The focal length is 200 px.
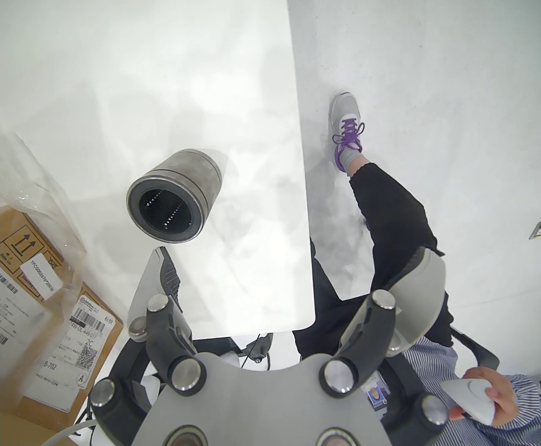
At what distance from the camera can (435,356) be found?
0.414m

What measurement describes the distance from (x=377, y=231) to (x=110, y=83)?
55.1 centimetres

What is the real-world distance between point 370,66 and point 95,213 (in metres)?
0.851

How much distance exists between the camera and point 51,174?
0.189 m

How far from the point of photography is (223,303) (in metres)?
0.298

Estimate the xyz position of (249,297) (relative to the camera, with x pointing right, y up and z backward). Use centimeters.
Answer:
(-2.6, -10.9, -29.1)

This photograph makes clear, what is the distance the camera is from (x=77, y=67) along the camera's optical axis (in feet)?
0.478

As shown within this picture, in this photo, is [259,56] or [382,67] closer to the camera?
[259,56]

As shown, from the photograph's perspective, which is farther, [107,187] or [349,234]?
[349,234]

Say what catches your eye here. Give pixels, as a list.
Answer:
- metal cylinder (176, 197)

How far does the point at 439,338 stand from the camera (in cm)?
43.3

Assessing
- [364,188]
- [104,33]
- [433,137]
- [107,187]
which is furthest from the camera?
[433,137]

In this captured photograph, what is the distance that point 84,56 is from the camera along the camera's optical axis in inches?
5.60

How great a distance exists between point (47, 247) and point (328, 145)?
788 mm

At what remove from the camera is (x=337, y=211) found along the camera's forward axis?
0.898 meters

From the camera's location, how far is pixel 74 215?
21.4 centimetres

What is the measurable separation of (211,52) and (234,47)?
18 millimetres

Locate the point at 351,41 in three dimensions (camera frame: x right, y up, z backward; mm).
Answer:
(267, 566, -623)
